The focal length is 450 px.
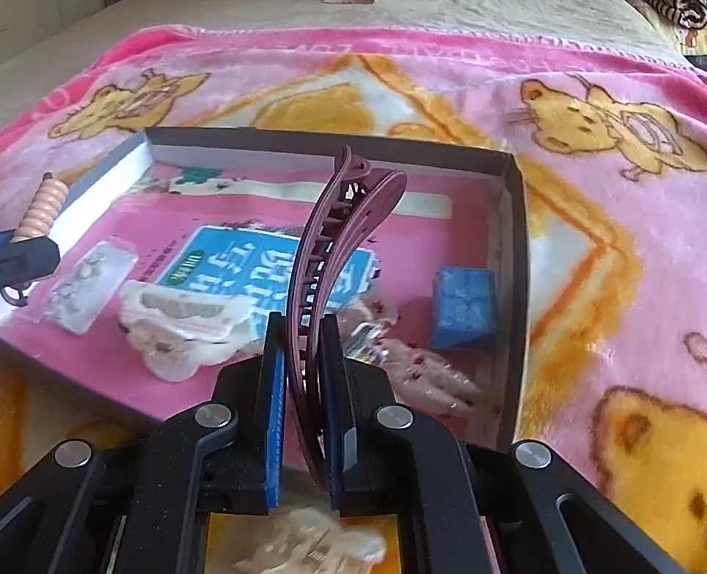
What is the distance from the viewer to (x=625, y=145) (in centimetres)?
34.9

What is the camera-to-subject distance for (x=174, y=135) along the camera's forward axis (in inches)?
13.37

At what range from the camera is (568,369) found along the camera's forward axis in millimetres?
204

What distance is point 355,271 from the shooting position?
0.846ft

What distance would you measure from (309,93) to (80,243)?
289 millimetres

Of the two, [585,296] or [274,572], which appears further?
[585,296]

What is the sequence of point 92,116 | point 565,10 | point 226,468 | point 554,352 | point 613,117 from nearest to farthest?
point 226,468
point 554,352
point 613,117
point 92,116
point 565,10

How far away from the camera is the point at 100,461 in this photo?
6.4 centimetres

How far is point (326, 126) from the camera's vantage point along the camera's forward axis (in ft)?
1.301

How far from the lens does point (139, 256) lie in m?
0.278

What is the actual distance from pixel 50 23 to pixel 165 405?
283.2 cm

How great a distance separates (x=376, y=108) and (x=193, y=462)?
40.8cm

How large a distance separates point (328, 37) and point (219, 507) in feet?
2.134

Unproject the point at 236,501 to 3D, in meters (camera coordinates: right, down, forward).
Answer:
(-0.018, 0.036, 0.067)

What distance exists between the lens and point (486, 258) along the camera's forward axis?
263mm

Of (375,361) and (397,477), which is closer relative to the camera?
(397,477)

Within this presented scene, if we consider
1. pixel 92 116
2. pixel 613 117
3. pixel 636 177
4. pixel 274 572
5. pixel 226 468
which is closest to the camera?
pixel 226 468

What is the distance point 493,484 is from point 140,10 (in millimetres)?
1595

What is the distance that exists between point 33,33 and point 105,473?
2.840 m

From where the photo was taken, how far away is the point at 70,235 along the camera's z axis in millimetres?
285

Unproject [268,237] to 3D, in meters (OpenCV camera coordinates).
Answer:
(-0.054, -0.031, 0.282)

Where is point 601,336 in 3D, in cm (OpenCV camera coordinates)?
(13.2, 3.1, 21.3)

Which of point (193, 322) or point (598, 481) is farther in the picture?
point (193, 322)
